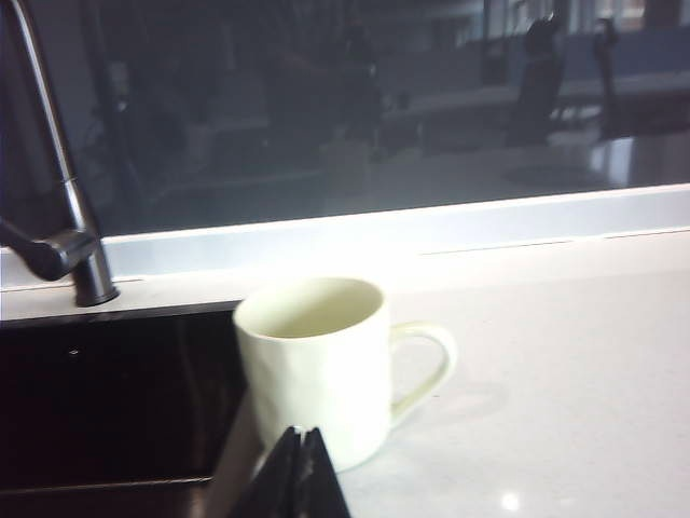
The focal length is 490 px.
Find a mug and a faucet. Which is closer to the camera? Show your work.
Mug: at (317, 339), depth: about 24.6 cm
Faucet: at (72, 250), depth: about 51.6 cm
Comparison: 24.6 < 51.6
Closer to the camera: mug
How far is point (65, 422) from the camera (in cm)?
41.1
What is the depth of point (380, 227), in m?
0.609
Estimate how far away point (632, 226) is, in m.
0.611
